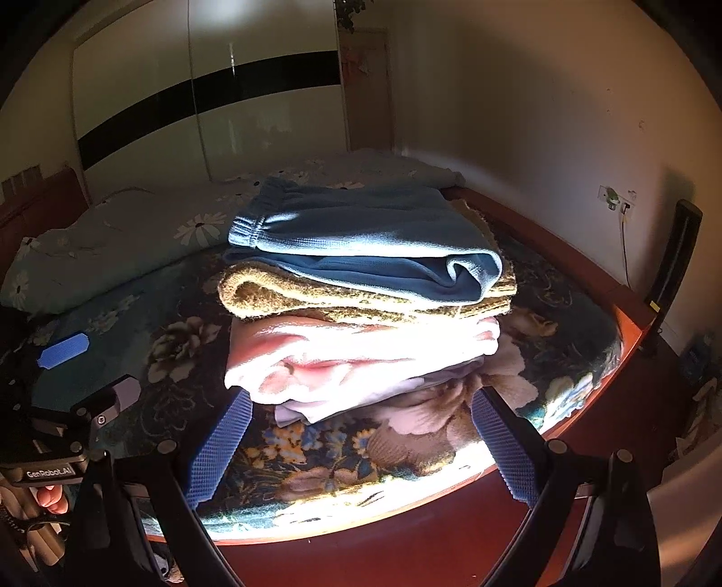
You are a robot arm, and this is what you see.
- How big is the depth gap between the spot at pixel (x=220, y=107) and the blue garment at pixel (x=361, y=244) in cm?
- Around 107.8 cm deeper.
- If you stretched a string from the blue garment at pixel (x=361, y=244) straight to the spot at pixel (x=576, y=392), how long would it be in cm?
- 37.2 cm or so.
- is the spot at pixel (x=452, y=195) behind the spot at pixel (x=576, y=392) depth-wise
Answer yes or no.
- yes
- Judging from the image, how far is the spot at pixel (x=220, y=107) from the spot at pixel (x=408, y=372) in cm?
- Roughly 196.3 cm.
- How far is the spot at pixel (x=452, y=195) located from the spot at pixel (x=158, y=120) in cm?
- Straight line: 189.8 cm.
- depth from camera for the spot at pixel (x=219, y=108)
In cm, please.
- I'd estimate 127.5 cm.
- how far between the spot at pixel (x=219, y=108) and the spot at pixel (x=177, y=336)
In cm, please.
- Best guess: 171.6 cm.
